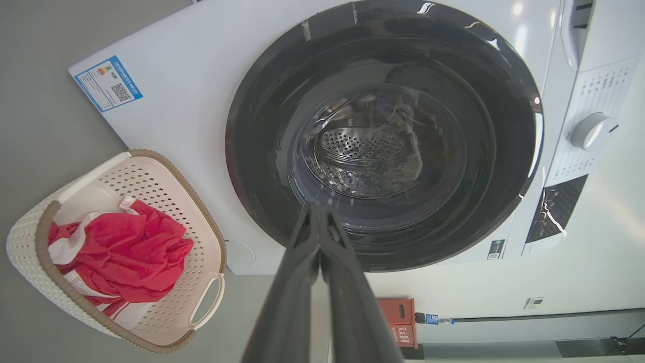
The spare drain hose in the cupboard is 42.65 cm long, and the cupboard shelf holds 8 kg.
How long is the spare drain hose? 42.65 cm
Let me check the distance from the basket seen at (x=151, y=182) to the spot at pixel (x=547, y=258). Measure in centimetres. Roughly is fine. Straight line: 150 cm.
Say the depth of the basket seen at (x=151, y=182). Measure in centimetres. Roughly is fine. About 43 cm.
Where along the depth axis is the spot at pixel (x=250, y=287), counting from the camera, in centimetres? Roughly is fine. It's 80 cm away.
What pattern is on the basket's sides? Rows of small holes
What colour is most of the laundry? Most of the laundry is red.
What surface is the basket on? It is on a plain grey floor.
